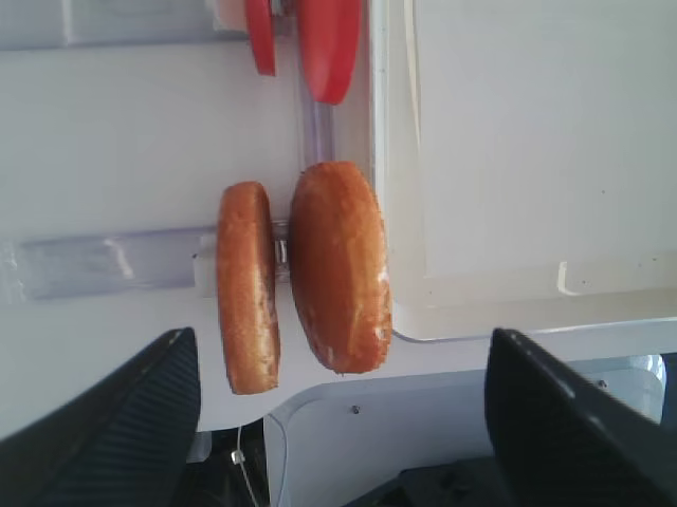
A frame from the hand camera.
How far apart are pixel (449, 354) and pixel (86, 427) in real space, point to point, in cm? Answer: 27.0 centimetres.
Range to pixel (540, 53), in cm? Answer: 27.9 centimetres.
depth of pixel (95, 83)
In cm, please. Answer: 26.2 centimetres.
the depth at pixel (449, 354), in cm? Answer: 32.1 centimetres.
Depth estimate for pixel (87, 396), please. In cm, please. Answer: 8.7 centimetres.
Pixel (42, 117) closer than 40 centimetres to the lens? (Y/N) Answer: Y.
